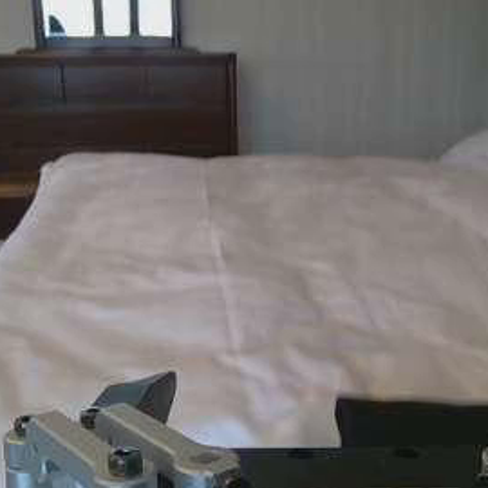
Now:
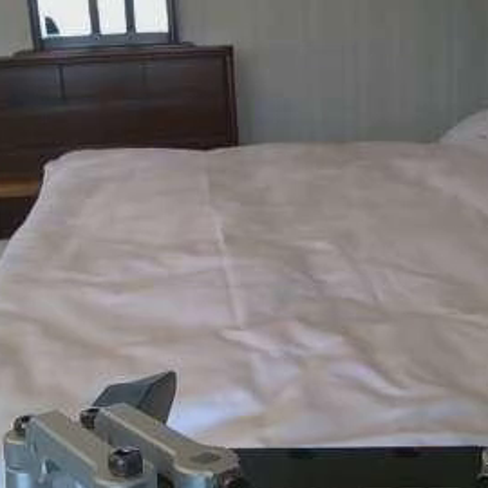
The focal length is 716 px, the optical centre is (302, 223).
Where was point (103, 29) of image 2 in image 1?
[107, 31]
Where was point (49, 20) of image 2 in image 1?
[53, 19]
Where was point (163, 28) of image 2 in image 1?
[167, 32]
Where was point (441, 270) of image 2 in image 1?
[442, 297]
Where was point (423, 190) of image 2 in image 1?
[424, 211]
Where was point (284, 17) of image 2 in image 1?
[289, 26]
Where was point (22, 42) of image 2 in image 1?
[24, 40]
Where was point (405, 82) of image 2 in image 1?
[407, 96]
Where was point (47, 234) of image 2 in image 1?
[41, 240]
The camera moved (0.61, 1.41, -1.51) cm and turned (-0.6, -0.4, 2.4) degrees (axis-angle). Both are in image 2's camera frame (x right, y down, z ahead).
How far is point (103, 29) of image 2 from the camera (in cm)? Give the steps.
Match in image 1: (107, 31)
Lens distortion: small
With the camera's turn undone = (107, 31) rotated by (0.6, 0.4, -2.4) degrees = (104, 32)
Parallax in y = 32 - 29 = 3 px, too small to triangulate
Depth by eye ≈ 350.6 cm
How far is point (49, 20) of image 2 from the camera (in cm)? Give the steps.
Match in image 1: (53, 19)
Lens distortion: small
With the camera's turn undone = (53, 19) rotated by (0.6, 0.4, -2.4) degrees = (49, 22)
Parallax in y = 22 - 20 = 2 px, too small to triangulate
Depth by eye ≈ 343.8 cm
